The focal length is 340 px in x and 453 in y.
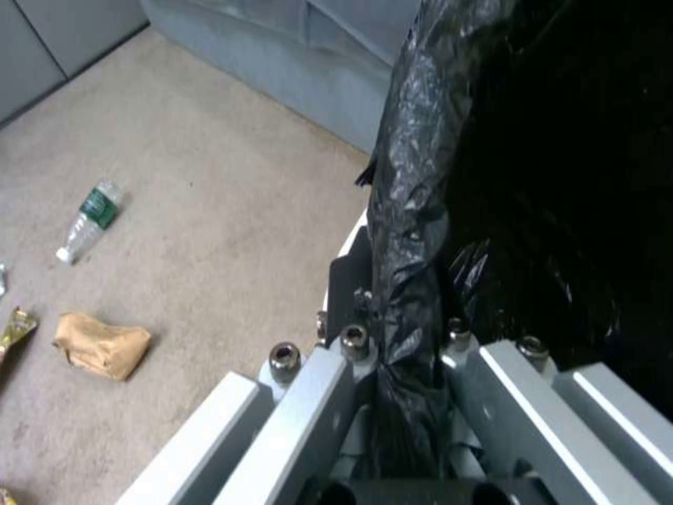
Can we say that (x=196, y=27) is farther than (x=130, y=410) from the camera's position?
Yes

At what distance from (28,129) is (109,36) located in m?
0.424

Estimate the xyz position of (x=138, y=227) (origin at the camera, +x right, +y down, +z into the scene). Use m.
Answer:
(-0.466, -0.051, 0.798)

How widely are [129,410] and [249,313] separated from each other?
22.5 cm

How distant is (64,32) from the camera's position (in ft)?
4.350

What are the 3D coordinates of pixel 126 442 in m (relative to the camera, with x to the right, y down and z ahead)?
(-0.328, 0.217, 0.529)

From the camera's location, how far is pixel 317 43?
613 millimetres

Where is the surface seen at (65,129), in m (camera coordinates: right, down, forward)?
(-0.937, -0.329, 1.166)

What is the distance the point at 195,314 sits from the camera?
0.623 meters

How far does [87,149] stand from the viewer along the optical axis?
1.054m

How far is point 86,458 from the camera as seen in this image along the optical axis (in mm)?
532

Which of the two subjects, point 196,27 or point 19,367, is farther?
point 196,27

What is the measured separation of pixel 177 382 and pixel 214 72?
2.713 ft

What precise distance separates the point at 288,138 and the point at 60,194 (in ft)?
2.239

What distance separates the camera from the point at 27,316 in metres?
0.703

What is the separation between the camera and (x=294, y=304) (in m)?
0.578

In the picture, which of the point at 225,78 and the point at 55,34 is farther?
the point at 55,34

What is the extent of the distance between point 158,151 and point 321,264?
24.69 inches

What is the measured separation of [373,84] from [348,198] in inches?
6.49

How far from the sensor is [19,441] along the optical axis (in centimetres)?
58.0

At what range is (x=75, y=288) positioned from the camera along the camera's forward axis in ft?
2.438

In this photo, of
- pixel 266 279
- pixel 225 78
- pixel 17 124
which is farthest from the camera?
pixel 17 124

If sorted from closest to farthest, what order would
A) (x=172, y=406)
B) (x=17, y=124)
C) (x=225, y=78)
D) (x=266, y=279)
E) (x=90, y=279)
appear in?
(x=172, y=406) → (x=266, y=279) → (x=90, y=279) → (x=225, y=78) → (x=17, y=124)
